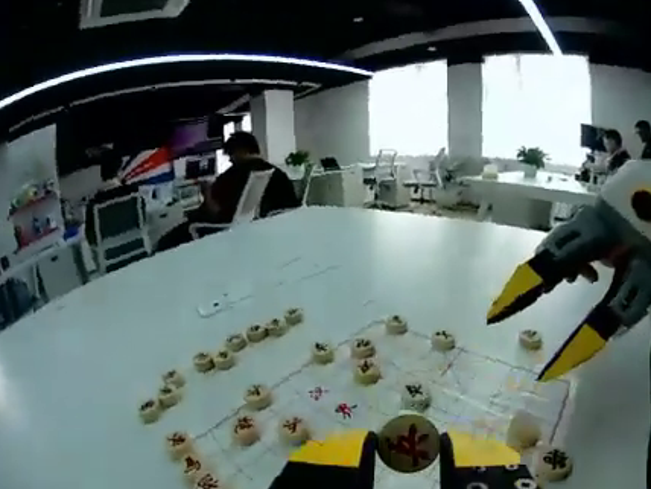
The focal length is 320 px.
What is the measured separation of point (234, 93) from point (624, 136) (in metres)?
6.625

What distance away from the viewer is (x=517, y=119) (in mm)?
3643

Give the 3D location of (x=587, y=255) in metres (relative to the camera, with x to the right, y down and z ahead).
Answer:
(0.188, 0.002, 0.176)

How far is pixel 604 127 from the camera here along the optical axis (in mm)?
2758

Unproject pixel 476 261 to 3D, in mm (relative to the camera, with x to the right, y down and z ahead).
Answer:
(283, 28, 554)

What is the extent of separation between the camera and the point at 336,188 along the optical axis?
4.118 m

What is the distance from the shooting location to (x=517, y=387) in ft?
0.765

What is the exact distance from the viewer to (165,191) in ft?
15.742

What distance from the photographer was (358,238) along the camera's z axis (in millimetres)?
779

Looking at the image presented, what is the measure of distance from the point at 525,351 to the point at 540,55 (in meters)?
4.783

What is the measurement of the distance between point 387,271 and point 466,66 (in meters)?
4.769

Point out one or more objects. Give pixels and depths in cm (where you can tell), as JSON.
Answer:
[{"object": "chessboard", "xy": [473, 387], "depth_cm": 25.0}, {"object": "person", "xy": [241, 182], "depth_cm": 194.7}, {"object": "big white table", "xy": [116, 349]}]

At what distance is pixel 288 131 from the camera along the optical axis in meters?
6.191

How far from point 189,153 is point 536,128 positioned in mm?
4251

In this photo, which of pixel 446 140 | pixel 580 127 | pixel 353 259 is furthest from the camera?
pixel 446 140

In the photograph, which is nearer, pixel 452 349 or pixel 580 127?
pixel 452 349

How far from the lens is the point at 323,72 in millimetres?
5354

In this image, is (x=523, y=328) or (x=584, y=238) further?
(x=523, y=328)
